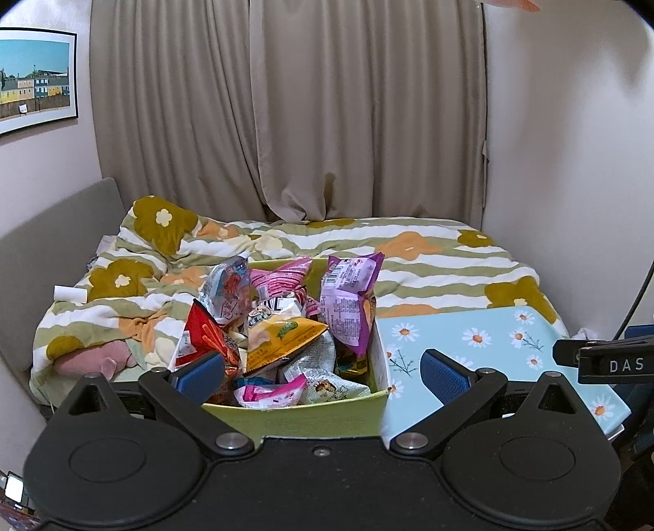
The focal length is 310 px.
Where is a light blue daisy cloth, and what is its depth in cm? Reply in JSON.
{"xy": [514, 340], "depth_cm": 49.8}
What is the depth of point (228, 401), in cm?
31.0
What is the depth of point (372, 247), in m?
1.245
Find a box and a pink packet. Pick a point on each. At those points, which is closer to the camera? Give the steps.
Box: pixel (355, 417), depth ≈ 29.4 cm
Pink packet: pixel (348, 303), depth ≈ 35.8 cm
Compare the depths: 29.4 < 35.8
Answer: box
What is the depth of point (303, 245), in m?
1.290
